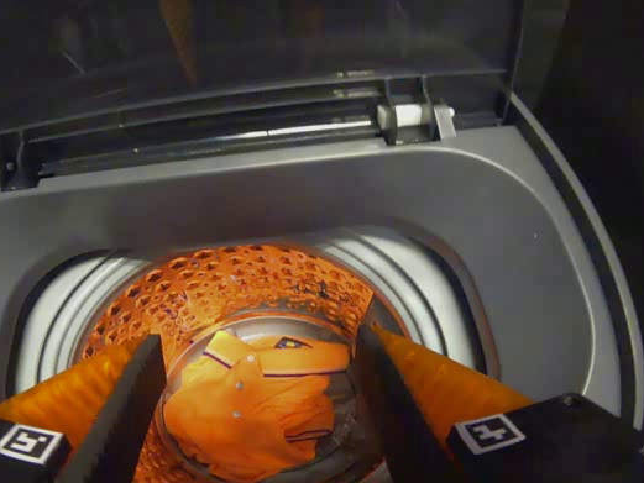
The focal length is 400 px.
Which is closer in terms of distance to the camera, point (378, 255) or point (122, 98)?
point (122, 98)

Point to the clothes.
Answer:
(246, 420)

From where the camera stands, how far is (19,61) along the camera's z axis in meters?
0.144

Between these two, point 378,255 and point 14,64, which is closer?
point 14,64

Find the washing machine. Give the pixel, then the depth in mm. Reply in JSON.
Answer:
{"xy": [258, 216], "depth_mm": 227}

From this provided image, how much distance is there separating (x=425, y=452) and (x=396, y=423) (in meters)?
0.022

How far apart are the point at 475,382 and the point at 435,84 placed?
0.171 meters

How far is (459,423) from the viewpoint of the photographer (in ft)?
0.296

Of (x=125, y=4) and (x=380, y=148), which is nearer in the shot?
(x=125, y=4)

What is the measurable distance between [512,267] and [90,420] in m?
0.198

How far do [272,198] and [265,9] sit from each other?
0.114m

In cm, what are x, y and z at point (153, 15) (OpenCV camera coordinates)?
(-7.7, -12.1, 14.6)

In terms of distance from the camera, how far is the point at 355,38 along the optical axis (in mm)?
173

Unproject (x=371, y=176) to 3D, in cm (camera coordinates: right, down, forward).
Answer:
(2.7, -3.9, 21.0)

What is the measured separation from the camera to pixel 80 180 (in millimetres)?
187

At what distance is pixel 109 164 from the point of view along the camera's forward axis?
0.651ft

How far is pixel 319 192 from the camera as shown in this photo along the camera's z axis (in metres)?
0.216

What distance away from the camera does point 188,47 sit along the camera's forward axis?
165 millimetres

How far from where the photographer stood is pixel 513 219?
192 mm

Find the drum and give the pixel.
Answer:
[228,292]
